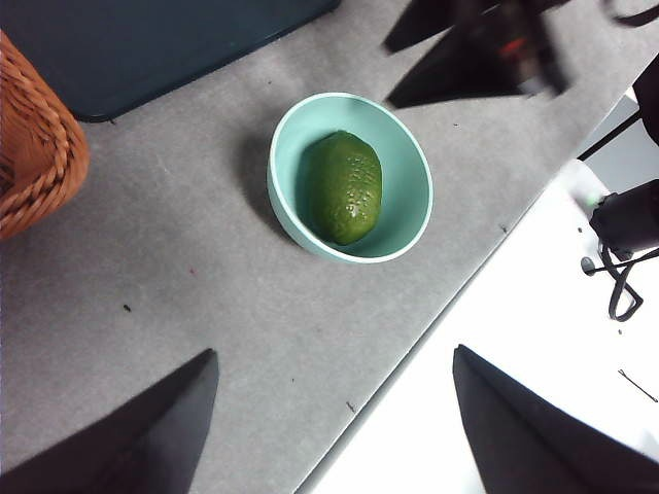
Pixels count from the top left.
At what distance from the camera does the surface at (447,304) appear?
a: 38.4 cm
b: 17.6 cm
a
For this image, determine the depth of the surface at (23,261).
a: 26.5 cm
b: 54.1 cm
a
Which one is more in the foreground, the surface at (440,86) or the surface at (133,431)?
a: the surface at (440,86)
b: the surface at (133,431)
b
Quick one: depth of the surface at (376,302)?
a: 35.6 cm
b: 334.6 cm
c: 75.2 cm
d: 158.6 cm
a
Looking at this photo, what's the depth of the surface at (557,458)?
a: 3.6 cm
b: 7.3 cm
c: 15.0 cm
b
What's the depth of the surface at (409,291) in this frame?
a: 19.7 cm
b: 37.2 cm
b
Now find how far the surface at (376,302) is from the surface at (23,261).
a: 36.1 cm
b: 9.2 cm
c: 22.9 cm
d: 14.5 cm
c
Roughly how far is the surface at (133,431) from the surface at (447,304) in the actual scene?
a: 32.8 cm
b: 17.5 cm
a
